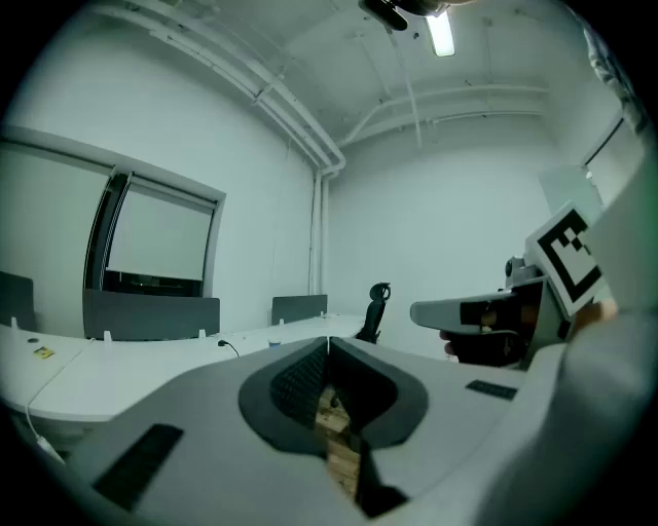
<question>In terms of depth, which comes first from the camera: the point at <262, 331> or the point at <306, 323>?</question>
<answer>point at <262, 331></answer>
<question>How far is the point at <357, 278> from the point at <306, 323>? Answer in feet.</question>
<answer>2.7</answer>
<question>depth from camera for the point at <235, 278>
Answer in feet.</question>
<answer>3.5</answer>
<question>Please determine how far apart the point at <284, 265> and the point at <412, 199> are. Answer in feet.</question>
<answer>5.5</answer>
<question>I need to know which of the point at <357, 278> and the point at <284, 265> is farther from the camera.</question>
<answer>point at <357, 278></answer>
